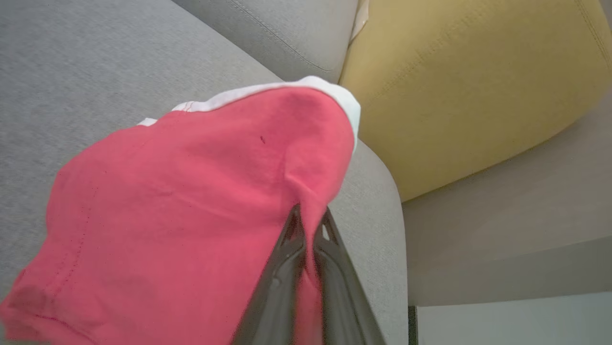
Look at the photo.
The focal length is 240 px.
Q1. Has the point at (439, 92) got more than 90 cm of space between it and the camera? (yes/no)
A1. no

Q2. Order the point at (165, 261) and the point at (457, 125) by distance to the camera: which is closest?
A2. That's the point at (165, 261).

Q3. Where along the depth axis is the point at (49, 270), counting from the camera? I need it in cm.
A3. Close to 12.7 cm.

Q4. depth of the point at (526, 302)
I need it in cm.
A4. Roughly 51.6 cm from the viewpoint.

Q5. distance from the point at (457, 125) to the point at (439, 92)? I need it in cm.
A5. Estimated: 7.3 cm.

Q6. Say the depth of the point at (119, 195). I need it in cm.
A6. The depth is 13.8 cm.

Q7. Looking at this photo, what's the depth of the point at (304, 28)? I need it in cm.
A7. 48.1 cm from the camera.

